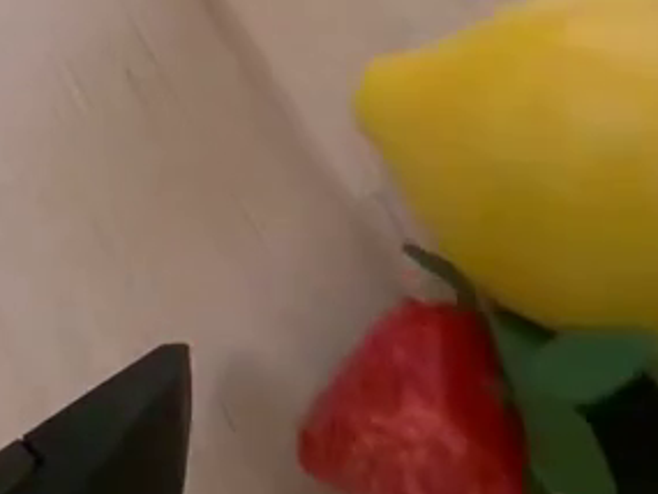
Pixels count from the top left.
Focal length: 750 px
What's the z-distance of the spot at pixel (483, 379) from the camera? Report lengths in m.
Along the camera's viewing axis, the spot at pixel (483, 379) is 0.091 m out.
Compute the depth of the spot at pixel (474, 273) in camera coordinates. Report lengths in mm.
The estimated depth of the spot at pixel (474, 273) from the camera is 88 mm.
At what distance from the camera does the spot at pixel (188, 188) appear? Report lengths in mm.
In this image, the depth of the spot at pixel (188, 188) is roughly 127 mm.
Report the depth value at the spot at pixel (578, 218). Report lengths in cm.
From the viewpoint of this photo, the spot at pixel (578, 218) is 7.7 cm away.
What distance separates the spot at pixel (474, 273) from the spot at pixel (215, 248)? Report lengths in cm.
The real-world distance between the spot at pixel (474, 273) and the spot at pixel (215, 248) is approximately 5.1 cm.
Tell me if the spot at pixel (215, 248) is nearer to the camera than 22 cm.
Yep.
